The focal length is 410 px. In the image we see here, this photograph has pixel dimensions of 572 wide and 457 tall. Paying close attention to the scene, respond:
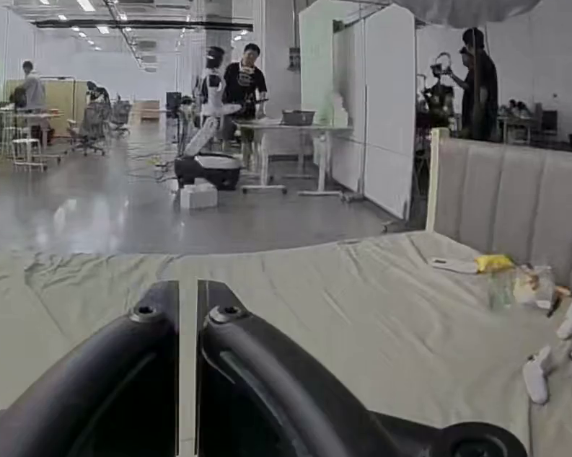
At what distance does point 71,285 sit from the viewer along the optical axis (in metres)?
0.959

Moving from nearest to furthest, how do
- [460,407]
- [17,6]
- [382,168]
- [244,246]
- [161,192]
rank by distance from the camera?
[460,407] < [244,246] < [382,168] < [161,192] < [17,6]

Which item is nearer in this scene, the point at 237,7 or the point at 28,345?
the point at 28,345

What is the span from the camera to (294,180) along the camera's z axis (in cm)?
499.6

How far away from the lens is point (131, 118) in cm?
670.9

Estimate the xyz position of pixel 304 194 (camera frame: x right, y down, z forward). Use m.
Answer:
(0.195, -0.349, 4.308)

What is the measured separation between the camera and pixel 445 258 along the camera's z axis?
50.26 inches

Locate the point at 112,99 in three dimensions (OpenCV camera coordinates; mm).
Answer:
(-3073, -2233, 6595)

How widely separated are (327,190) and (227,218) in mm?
1445

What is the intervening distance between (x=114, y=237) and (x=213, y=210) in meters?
1.040

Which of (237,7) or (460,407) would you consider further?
(237,7)

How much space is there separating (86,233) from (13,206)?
3.561ft

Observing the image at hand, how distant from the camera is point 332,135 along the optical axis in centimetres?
476.9

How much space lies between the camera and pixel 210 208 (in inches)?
146.73

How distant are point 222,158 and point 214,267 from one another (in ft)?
10.819

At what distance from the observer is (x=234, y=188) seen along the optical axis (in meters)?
4.317

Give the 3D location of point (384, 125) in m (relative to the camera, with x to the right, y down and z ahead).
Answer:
(0.873, -0.852, 3.482)

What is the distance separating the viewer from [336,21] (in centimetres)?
432.6

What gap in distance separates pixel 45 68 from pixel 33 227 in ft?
15.925

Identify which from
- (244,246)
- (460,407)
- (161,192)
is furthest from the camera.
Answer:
(161,192)

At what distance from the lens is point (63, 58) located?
6.097 metres

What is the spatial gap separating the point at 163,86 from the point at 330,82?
12.995 feet
